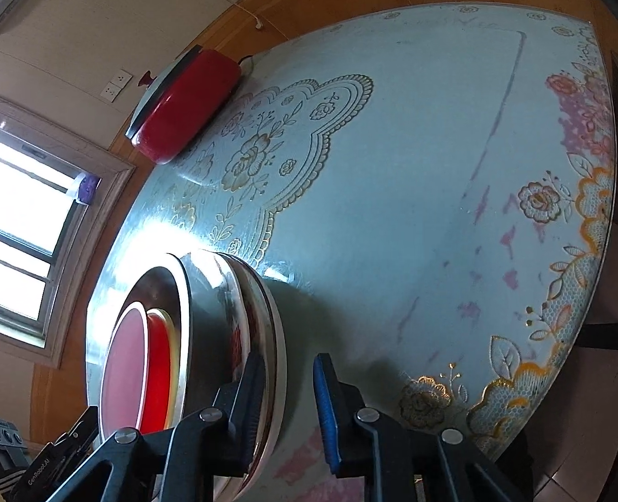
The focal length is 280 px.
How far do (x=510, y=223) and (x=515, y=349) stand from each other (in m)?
0.06

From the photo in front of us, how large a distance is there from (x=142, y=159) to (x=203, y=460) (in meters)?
1.55

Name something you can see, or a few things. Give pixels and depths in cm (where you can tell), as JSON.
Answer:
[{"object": "plate", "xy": [277, 333], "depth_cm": 14.7}, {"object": "steel bowl", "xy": [206, 296], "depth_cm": 14.6}, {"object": "window", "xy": [5, 223]}]

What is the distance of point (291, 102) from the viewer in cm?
33.1

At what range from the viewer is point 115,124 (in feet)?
3.59

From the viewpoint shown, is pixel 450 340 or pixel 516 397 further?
pixel 450 340

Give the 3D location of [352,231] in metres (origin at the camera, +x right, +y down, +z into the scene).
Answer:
(0.028, -0.013, 0.182)

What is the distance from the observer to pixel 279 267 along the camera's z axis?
21.0cm

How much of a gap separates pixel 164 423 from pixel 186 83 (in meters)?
0.59

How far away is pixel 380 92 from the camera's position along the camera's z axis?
0.23 metres

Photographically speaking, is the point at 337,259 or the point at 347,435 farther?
the point at 337,259

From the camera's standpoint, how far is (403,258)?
0.497ft

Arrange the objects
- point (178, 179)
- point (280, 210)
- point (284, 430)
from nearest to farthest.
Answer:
point (284, 430)
point (280, 210)
point (178, 179)

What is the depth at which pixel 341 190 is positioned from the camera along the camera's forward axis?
20.4cm

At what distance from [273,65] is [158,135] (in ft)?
0.92

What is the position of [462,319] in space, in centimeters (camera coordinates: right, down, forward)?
(7.4, 3.0, 11.8)

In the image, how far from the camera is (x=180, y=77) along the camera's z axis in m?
0.46

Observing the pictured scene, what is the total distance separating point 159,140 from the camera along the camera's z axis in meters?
0.52
